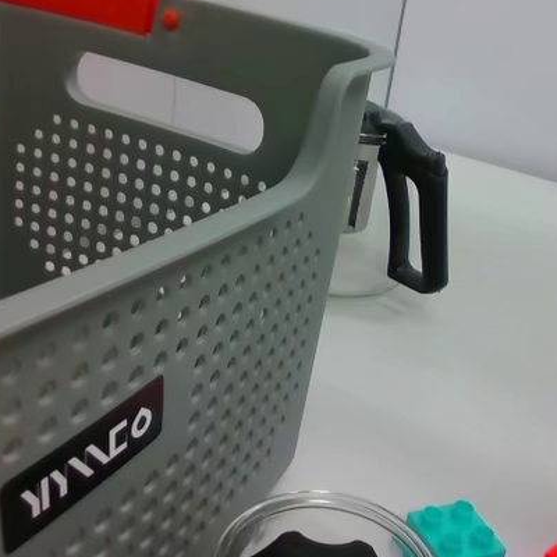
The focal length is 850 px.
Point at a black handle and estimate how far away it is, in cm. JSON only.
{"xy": [407, 209], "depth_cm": 56.3}
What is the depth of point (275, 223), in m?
0.280
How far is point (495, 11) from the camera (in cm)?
91.6
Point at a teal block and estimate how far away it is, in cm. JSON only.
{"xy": [463, 539], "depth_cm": 35.9}
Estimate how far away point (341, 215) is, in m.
0.344
